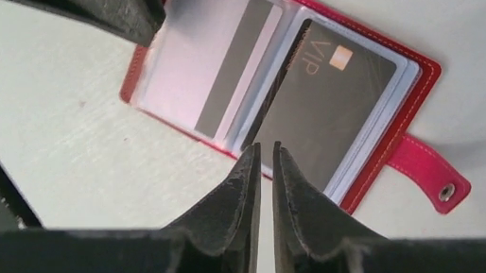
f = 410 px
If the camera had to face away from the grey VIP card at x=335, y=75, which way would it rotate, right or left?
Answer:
left
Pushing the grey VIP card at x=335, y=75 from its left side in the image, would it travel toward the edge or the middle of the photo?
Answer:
the edge
